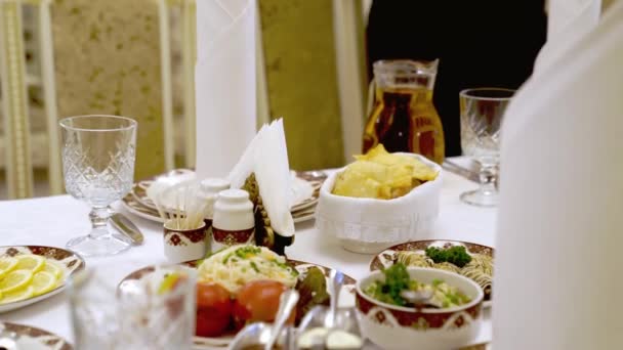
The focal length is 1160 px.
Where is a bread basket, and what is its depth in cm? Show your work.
Position in the image: (378, 215)
Opposite edges: (316, 225), (439, 204)
Apparent span = √((439 - 316)² + (225 - 204)²) = 125 px
Physical span ≈ 14.7 cm
Distance = focal length · physical span / apparent span = 1160 · 14.7 / 125 = 136.4 cm
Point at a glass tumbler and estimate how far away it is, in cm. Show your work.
Position in the image: (98, 174)
Opposite edges: (97, 116), (99, 255)
Apparent span = √((99 - 97)² + (255 - 116)²) = 139 px
Physical span ≈ 17.0 cm
Distance = focal length · physical span / apparent span = 1160 · 17.0 / 139 = 141.9 cm
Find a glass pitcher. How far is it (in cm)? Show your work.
Position in the image: (405, 110)
Opposite edges: (398, 59), (411, 151)
Apparent span = √((411 - 398)² + (151 - 59)²) = 93 px
Physical span ≈ 13.2 cm
Distance = focal length · physical span / apparent span = 1160 · 13.2 / 93 = 164.6 cm
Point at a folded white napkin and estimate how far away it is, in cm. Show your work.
Position in the image: (268, 174)
Opposite edges: (261, 127), (283, 235)
Apparent span = √((283 - 261)² + (235 - 127)²) = 110 px
Physical span ≈ 12.9 cm
Distance = focal length · physical span / apparent span = 1160 · 12.9 / 110 = 136.0 cm
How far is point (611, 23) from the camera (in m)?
0.97
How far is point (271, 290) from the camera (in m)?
1.13
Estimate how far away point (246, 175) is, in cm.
137.8
